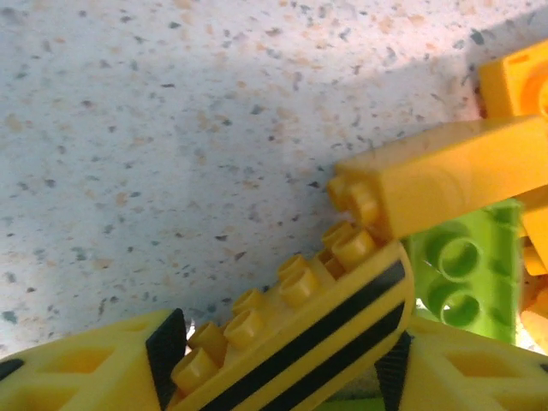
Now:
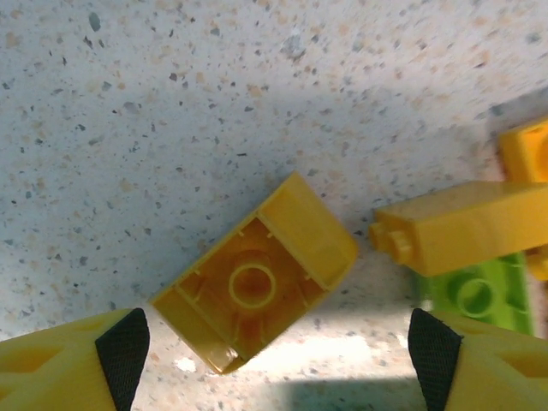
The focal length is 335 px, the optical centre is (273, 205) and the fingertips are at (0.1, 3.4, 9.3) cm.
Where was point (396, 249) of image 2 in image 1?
[357, 207]
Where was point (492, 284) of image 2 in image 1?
[478, 243]
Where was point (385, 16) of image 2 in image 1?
out of view
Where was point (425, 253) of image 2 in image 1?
[392, 209]
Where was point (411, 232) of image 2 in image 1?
[374, 185]
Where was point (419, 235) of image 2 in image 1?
[384, 188]
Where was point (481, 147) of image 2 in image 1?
[459, 83]
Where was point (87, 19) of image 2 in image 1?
out of view
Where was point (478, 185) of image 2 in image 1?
[453, 126]
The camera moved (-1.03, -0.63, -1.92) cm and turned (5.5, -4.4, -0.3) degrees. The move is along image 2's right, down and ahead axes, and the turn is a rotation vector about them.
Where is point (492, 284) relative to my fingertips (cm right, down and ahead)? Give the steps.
In image 1: (478, 243)
Lens distortion: too large to triangulate
Depth by eye ≈ 11.0 cm
Right of the camera ≈ 7.3 cm
Down from the camera ≈ 2.7 cm
From the fingertips = (right, down, depth) − fingertips = (7.3, 2.7, 11.0) − (0.1, 3.4, 9.3) = (7.2, -0.7, 1.7) cm
Between the fingers? no
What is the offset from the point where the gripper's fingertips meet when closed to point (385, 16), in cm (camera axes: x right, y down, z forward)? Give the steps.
In image 1: out of view, so can't triangulate
Depth by eye ≈ 10.9 cm
Right of the camera = (x − centre x) × depth ÷ focal length = (385 − 273) × 10.9 ÷ 335 = 3.6 cm
Down from the camera = (y − centre y) × depth ÷ focal length = (16 − 205) × 10.9 ÷ 335 = -6.1 cm
From the fingertips = (right, down, depth) − fingertips = (3.6, -6.1, 10.9) − (0.1, 3.4, 9.3) = (3.5, -9.5, 1.6) cm
Between the fingers? no
